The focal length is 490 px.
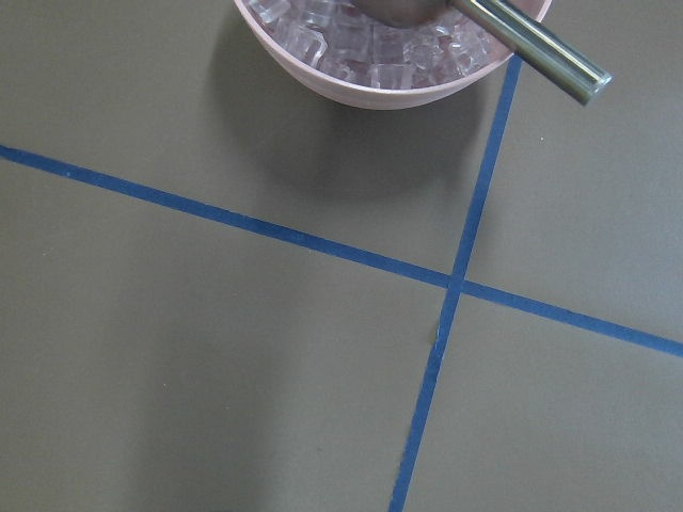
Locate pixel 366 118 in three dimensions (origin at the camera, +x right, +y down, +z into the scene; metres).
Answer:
(0.018, -0.101, 0.367)

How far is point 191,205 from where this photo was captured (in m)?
0.353

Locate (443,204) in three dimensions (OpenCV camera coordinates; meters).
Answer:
(0.074, -0.037, 0.365)

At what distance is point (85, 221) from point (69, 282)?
0.144ft

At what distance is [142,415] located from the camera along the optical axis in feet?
1.117

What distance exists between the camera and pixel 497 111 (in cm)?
37.4

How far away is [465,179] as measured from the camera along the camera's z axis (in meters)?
0.368

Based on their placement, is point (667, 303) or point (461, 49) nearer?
point (461, 49)

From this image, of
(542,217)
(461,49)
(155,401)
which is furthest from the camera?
(542,217)

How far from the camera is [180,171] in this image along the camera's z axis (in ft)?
1.165

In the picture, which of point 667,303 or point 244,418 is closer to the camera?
point 244,418

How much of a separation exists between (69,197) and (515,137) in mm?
328

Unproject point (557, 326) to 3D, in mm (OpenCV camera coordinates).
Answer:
(158, 54, 364)

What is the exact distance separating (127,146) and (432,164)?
222 mm

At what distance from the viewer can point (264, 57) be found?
0.366 m

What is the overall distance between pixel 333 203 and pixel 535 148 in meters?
0.159

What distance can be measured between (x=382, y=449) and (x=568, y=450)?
13.6cm

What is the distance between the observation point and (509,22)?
0.860 ft

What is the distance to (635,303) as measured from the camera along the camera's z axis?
0.369m

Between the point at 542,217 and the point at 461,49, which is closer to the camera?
the point at 461,49

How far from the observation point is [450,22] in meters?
0.317

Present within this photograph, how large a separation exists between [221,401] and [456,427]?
0.549 feet

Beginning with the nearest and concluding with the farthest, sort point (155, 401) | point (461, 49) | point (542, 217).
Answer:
1. point (461, 49)
2. point (155, 401)
3. point (542, 217)
